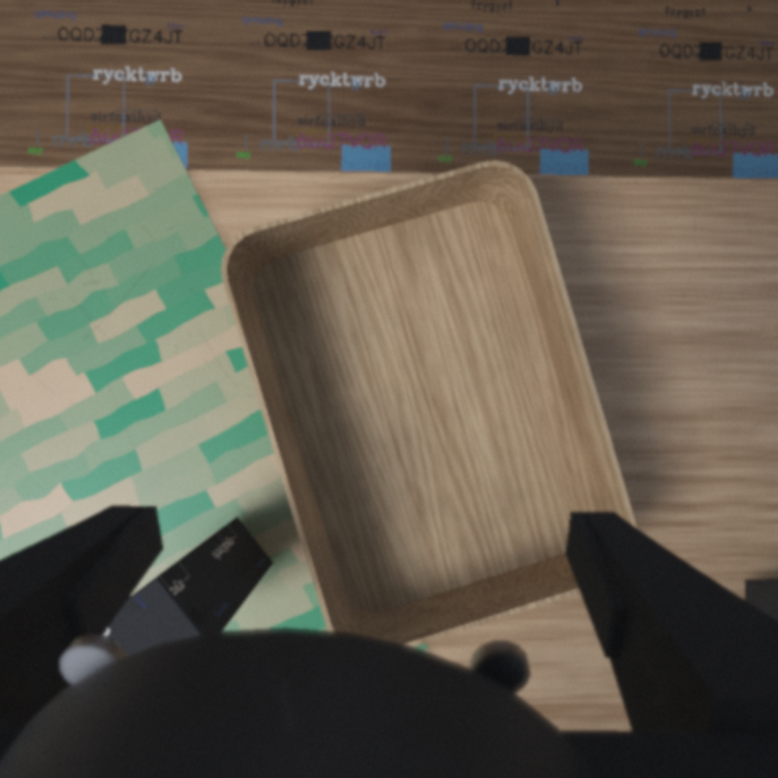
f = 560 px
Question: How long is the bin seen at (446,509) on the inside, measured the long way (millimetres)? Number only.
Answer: 189

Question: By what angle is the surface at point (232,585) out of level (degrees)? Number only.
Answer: 90

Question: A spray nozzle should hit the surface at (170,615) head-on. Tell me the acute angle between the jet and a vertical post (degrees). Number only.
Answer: 1

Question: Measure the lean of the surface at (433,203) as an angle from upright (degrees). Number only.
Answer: 0

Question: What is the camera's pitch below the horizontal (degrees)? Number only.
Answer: 89

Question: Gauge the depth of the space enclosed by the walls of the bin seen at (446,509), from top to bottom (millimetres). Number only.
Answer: 46

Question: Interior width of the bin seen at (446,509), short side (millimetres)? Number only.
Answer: 138

